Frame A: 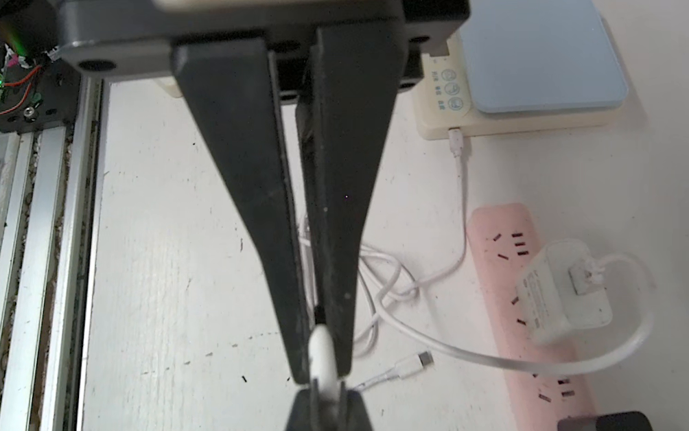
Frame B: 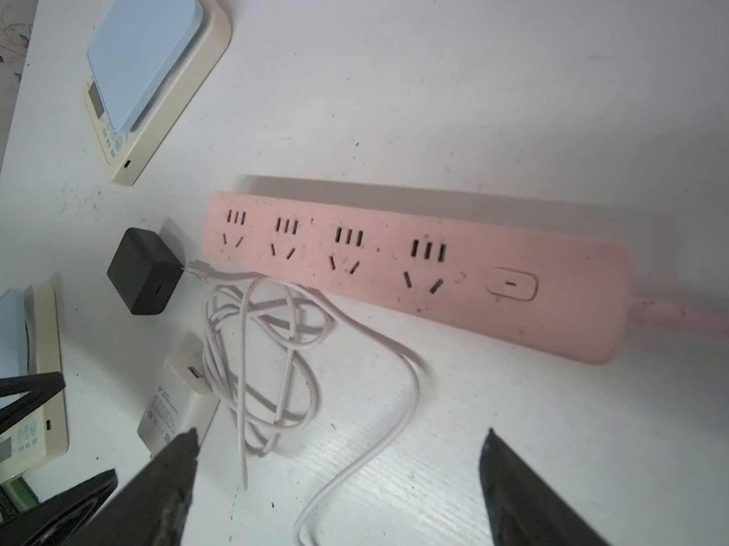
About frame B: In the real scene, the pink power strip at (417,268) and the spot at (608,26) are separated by 14 cm, point to point.
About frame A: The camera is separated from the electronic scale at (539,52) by 39 cm.
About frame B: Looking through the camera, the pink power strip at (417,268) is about 16 cm away.
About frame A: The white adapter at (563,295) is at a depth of 27 cm.
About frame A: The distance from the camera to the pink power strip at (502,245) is 34 cm.
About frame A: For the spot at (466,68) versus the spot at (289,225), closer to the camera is the spot at (289,225).
